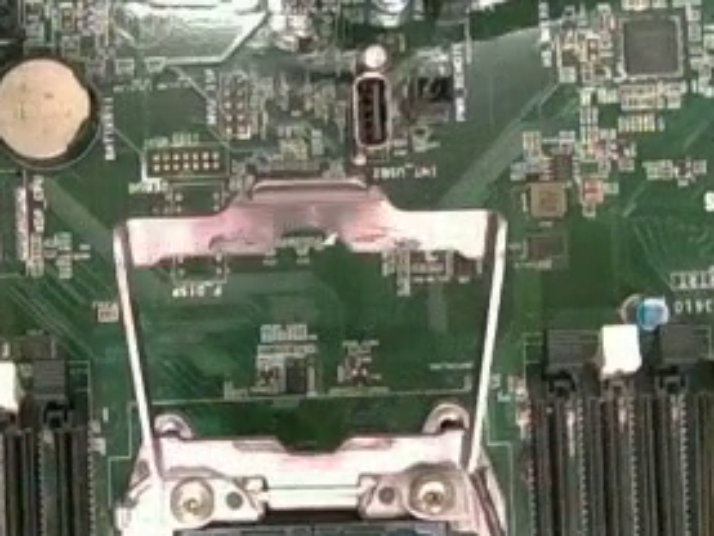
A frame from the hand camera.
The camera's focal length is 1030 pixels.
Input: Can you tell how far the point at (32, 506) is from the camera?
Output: roughly 19.6cm
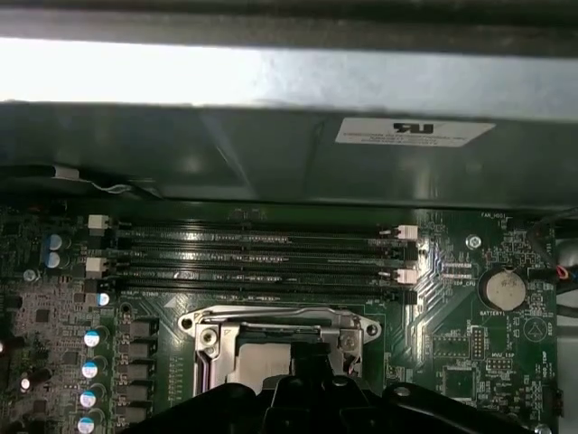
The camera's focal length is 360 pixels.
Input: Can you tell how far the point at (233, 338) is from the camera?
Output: roughly 17.5cm
